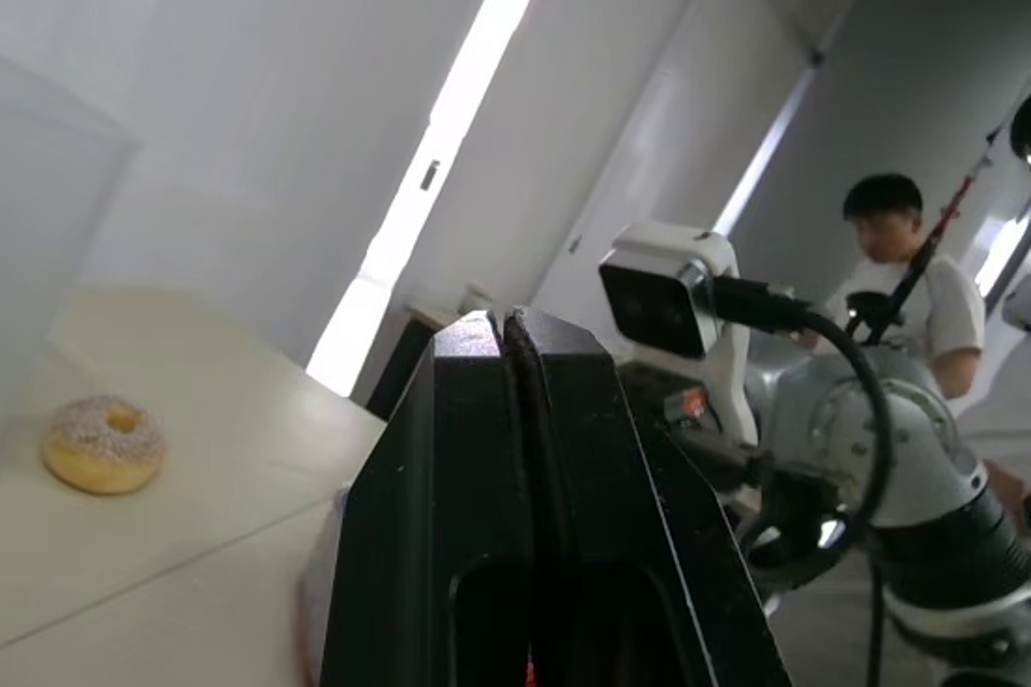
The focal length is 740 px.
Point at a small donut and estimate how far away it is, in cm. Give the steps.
Location: (105, 446)
Edges: (51, 426), (160, 465)
Span in the image = √((160 - 51)² + (465 - 426)²) = 116 px
Real span ≈ 7.3 cm
Depth = focal length × real span / span in the image = 740 × 7.3 / 116 = 46.6 cm
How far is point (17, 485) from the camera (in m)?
0.44
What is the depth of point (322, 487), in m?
0.60
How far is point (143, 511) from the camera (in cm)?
46.6
